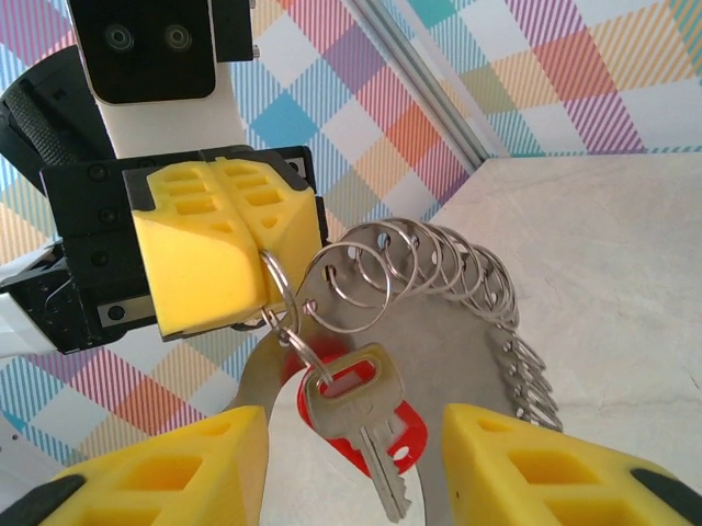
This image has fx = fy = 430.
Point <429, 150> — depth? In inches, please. Depth: 33.1 inches.
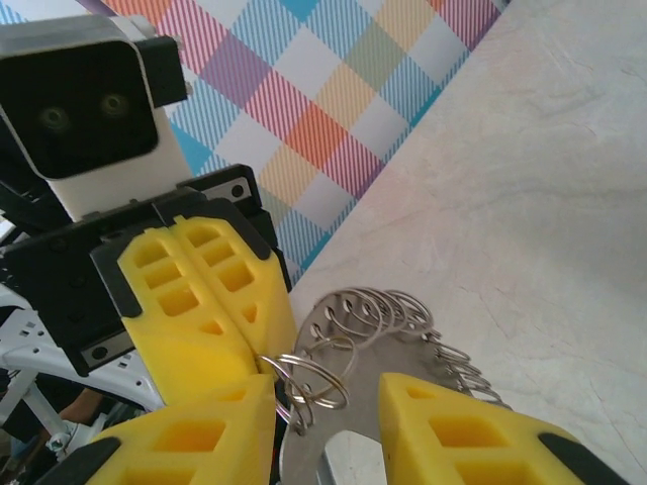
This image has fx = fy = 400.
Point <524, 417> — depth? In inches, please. Depth: 2.7 inches.
